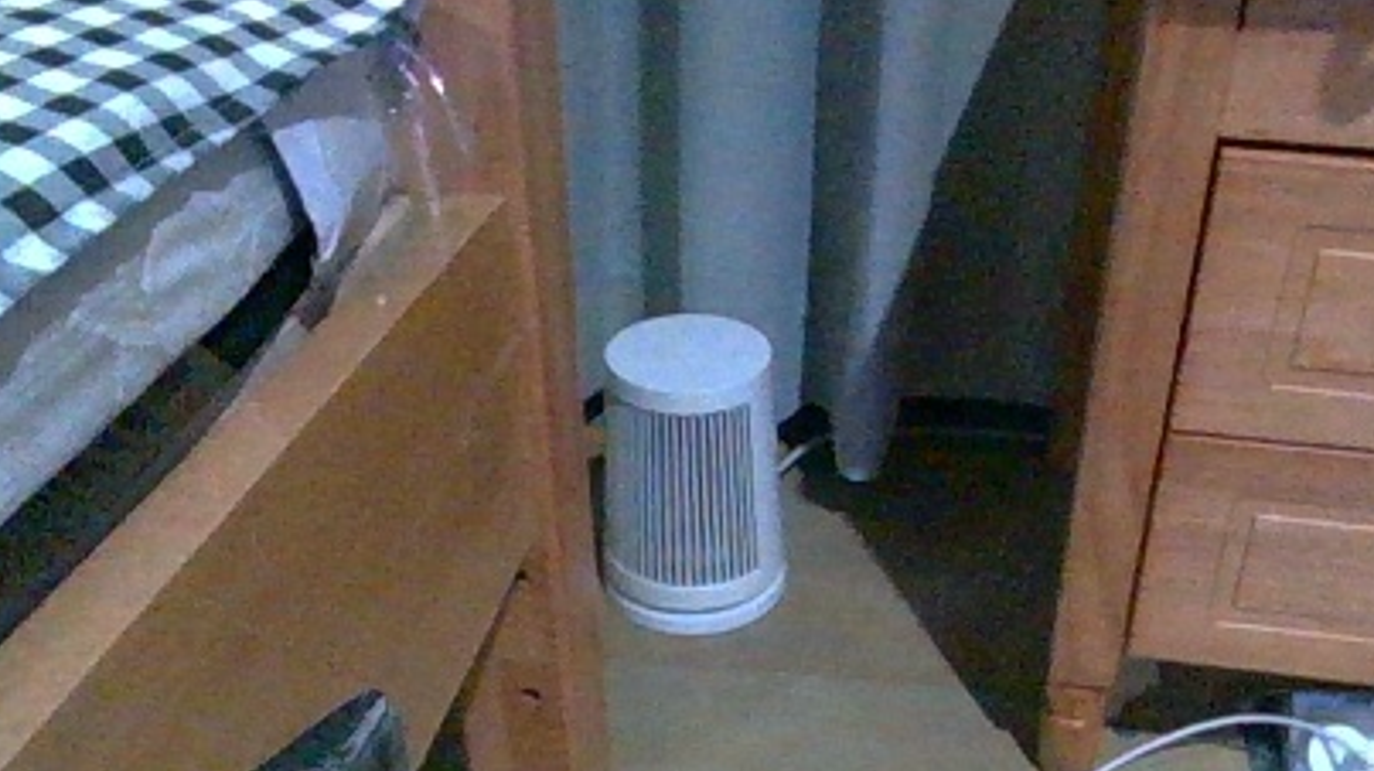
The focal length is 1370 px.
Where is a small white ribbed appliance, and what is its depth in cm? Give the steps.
Pixel: (697, 516)
Edges: (695, 315), (695, 632)
Apparent size = 632 - 315 = 317 px
Physical size: about 21.8 cm
Distance from the camera = focal length * physical size / apparent size = 1370 * 21.8 / 317 = 94.2 cm
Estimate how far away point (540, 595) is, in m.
0.64
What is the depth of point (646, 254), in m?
1.01
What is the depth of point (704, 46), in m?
0.89
